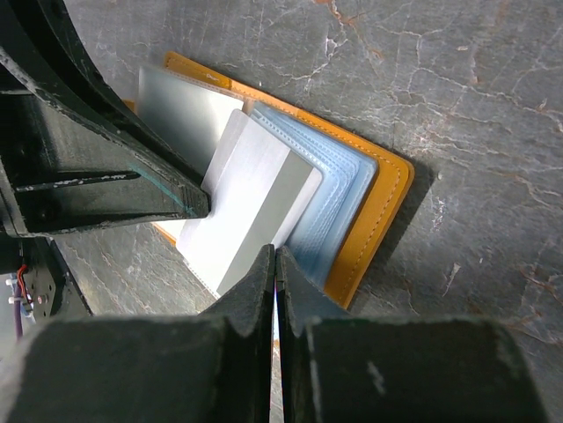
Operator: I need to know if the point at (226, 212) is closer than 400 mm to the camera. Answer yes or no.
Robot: Yes
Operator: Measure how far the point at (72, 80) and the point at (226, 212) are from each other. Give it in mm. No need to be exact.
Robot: 92 mm
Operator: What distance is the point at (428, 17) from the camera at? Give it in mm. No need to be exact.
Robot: 115 mm
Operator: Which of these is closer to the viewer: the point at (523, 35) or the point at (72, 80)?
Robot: The point at (523, 35)
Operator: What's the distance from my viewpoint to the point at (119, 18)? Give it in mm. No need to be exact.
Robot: 240 mm
